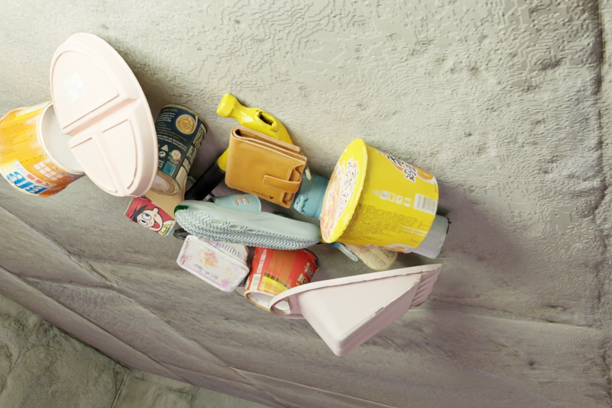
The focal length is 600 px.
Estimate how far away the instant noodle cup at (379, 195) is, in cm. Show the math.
Endpoints: (324, 195), (439, 195)
Actual size ≈ 14.7 cm
Size in the image = 439 − 324 = 115 px
Depth = focal length × actual size ÷ size in the image = 600 × 14.7 ÷ 115 = 76.7 cm
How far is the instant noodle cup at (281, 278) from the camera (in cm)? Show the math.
Endpoints: (246, 280), (311, 280)
Actual size ≈ 12.8 cm
Size in the image = 311 − 246 = 65 px
Depth = focal length × actual size ÷ size in the image = 600 × 12.8 ÷ 65 = 118.2 cm
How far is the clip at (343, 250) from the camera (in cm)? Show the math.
Endpoints: (334, 242), (358, 260)
Actual size ≈ 5.3 cm
Size in the image = √((358 − 334)² + (260 − 242)²) = 30 px
Depth = focal length × actual size ÷ size in the image = 600 × 5.3 ÷ 30 = 106.0 cm
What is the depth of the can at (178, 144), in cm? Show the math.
Endpoints: (188, 107), (152, 191)
Actual size ≈ 13.0 cm
Size in the image = √((188 − 152)² + (191 − 107)²) = 91 px
Depth = focal length × actual size ÷ size in the image = 600 × 13.0 ÷ 91 = 85.7 cm
